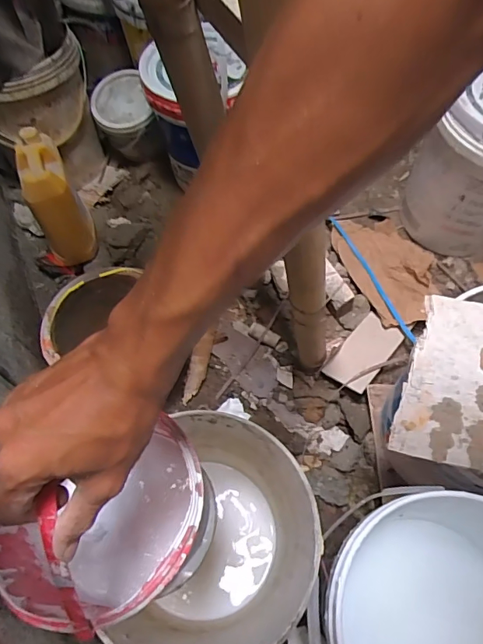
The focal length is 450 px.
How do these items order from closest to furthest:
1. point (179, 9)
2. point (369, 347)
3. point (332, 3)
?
point (332, 3), point (179, 9), point (369, 347)

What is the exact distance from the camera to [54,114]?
1145 mm

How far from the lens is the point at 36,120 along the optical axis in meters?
1.135

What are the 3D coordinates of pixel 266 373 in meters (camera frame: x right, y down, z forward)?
(0.057, 0.119, 1.035)

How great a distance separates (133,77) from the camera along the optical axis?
129.2cm

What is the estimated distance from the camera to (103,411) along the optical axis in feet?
0.804

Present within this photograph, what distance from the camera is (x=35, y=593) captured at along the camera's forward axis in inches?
15.21

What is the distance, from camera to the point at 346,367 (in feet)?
3.338

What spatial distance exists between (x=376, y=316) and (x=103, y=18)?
1.149 m

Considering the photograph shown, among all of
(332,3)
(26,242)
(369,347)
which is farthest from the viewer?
(26,242)

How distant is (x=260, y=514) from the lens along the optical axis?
3.027ft

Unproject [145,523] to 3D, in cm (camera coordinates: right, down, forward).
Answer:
(-10.7, 22.4, 50.3)

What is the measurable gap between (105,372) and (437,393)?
0.487m

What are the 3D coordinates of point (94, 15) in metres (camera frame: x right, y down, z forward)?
(-0.424, -0.886, 1.304)

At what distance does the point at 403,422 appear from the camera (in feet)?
1.897

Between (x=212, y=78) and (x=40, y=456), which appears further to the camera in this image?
(x=212, y=78)

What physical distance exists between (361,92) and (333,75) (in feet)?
0.041

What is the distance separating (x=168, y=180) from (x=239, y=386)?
0.697m

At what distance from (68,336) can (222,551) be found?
1.769 ft

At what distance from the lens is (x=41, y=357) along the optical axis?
0.907m

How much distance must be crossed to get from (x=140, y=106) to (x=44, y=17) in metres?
0.301

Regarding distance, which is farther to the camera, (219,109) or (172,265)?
(219,109)

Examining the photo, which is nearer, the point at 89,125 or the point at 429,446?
the point at 429,446
